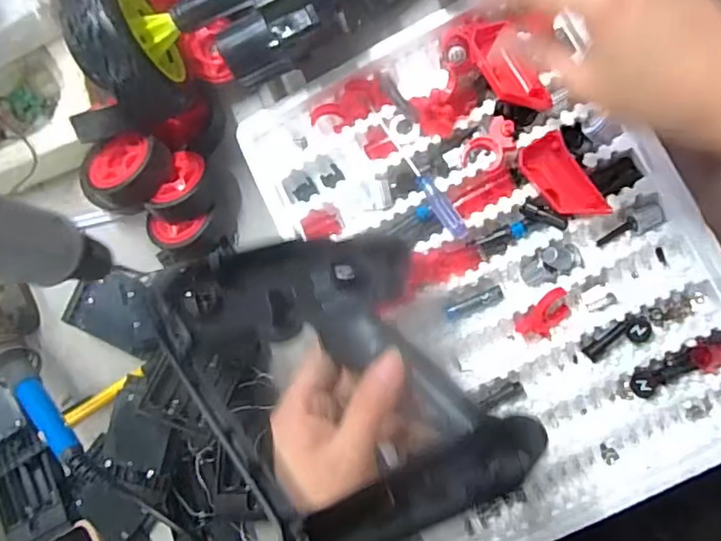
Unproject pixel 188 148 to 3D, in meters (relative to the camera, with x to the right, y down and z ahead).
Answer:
(-0.126, -0.090, 0.463)

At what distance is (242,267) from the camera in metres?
0.363

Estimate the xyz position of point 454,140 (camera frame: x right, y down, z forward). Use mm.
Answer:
(68, -92, 417)

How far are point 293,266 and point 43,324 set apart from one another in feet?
0.848

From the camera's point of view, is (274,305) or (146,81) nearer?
(274,305)

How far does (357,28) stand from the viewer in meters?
0.471

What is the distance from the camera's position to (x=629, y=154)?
381 mm

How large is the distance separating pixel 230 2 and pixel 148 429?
0.295 meters

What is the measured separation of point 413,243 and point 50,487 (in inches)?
13.10

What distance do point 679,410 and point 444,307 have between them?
173 mm

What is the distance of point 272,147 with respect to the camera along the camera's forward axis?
448 millimetres

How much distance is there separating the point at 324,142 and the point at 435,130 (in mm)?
92

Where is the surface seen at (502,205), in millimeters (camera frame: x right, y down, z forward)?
(98, -45, 398)

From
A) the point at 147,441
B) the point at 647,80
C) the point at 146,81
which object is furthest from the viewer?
the point at 147,441

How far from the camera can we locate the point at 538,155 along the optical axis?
37.5 centimetres

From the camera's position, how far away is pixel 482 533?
38.9cm

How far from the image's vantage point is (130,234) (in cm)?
50.0

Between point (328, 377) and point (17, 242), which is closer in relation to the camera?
point (17, 242)

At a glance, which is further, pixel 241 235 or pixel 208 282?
pixel 241 235

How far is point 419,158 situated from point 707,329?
0.736ft

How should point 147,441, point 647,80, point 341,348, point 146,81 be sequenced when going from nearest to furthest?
point 647,80, point 341,348, point 146,81, point 147,441

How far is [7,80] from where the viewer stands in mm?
522

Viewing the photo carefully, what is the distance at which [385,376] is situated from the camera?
29.9 cm
